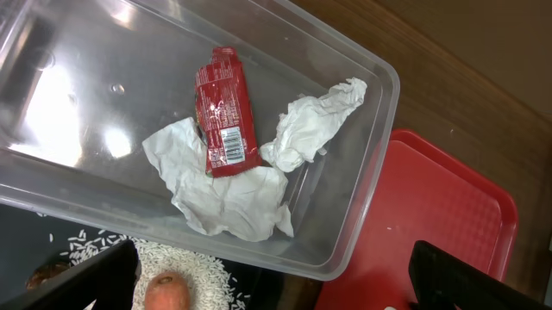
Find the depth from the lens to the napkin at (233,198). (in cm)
About 26.3 cm.

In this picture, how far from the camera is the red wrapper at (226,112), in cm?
About 24.9 cm.

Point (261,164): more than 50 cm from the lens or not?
Nope.

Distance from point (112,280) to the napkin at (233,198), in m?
About 0.183 m.

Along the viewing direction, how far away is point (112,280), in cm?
About 8.1 cm.

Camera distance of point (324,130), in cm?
About 27.8 cm.

